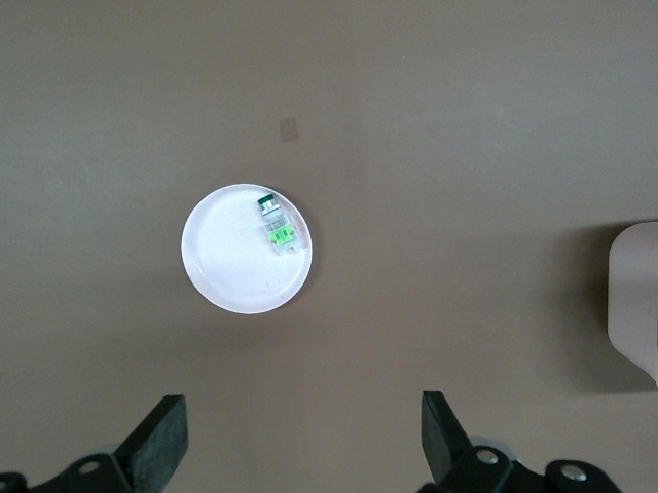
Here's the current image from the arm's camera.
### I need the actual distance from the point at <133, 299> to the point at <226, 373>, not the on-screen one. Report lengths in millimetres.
Roughly 180 millimetres.

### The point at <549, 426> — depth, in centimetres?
Roughly 60.5 centimetres.

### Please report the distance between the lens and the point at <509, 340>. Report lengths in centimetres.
Roughly 58.8 centimetres.

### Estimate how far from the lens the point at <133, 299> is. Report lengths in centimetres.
Roughly 59.6 centimetres.

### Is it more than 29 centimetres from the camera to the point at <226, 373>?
Yes.

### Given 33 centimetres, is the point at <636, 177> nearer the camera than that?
No.

